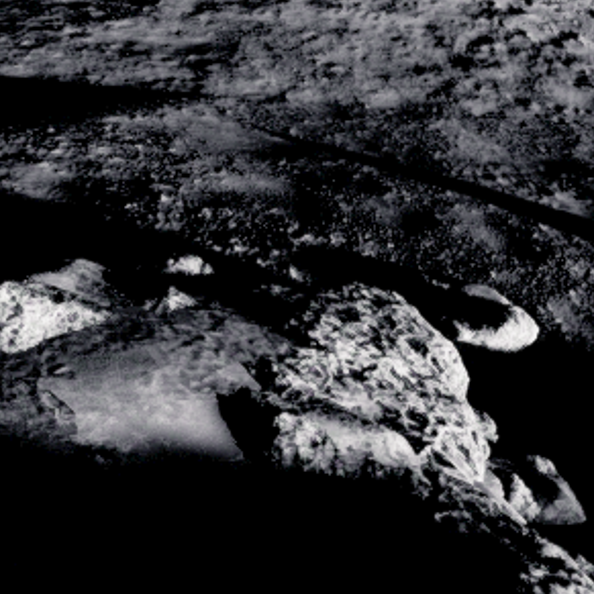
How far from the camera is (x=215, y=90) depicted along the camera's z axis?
369 inches

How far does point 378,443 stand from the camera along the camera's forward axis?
89.0 inches

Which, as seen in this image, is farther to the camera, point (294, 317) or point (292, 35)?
point (292, 35)

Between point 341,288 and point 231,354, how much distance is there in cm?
132

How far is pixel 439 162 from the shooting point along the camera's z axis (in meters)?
8.30

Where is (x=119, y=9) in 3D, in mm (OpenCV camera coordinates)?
(-3113, -5018, 11462)

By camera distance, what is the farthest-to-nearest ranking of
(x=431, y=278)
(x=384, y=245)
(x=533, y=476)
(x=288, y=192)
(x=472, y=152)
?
(x=472, y=152) > (x=288, y=192) > (x=384, y=245) > (x=431, y=278) > (x=533, y=476)

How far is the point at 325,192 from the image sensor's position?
21.6 ft

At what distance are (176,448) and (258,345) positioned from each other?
2.23 feet

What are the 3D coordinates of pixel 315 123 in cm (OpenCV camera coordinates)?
(24, -234, 888)

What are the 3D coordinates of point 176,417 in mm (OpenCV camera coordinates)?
(-382, 382, 2049)

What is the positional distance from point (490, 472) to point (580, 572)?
34.8 inches

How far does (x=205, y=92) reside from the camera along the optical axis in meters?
9.21

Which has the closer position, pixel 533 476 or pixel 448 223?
pixel 533 476

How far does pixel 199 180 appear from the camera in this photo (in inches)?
229

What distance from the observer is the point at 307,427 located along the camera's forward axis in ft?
7.06

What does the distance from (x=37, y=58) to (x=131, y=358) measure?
8053mm

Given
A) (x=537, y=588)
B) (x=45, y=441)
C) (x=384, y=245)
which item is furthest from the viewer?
(x=384, y=245)

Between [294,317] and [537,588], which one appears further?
[294,317]

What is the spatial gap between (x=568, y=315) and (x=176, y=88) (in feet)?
20.4

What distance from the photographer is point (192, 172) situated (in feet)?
19.5

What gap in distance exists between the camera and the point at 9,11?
1013cm

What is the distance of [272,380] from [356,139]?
6650 mm
